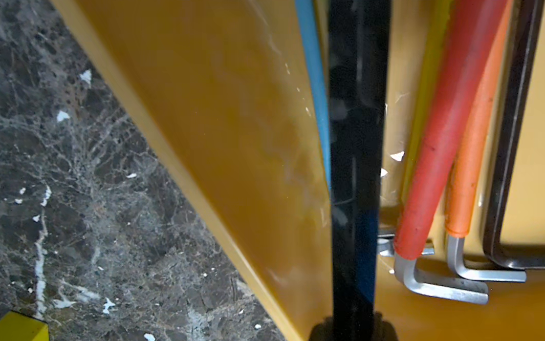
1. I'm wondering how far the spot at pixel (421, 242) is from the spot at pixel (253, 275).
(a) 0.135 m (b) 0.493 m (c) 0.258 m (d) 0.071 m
d
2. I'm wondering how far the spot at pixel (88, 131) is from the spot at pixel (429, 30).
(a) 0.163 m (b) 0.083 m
a
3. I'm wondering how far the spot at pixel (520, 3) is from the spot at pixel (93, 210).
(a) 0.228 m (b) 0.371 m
a
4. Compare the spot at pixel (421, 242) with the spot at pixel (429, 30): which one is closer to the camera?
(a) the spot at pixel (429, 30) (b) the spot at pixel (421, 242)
a
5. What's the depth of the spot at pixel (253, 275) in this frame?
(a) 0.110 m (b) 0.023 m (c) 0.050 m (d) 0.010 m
a
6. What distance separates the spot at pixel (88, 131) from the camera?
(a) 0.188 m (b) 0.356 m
a
